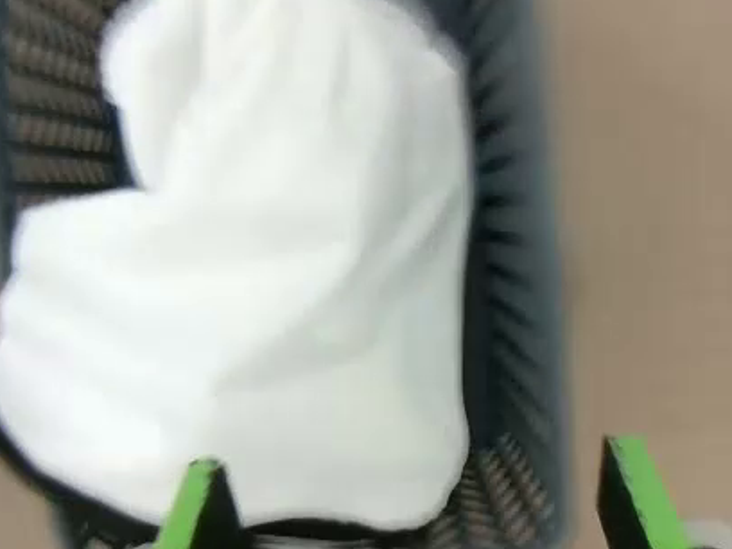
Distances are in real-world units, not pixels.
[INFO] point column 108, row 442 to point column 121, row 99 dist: 12 centimeters
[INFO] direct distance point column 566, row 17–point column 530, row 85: 15 centimeters
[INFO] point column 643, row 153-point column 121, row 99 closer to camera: point column 121, row 99
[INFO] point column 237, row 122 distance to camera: 20 centimeters
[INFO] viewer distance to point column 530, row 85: 22 centimeters
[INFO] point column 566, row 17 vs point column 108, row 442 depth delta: 14 centimeters
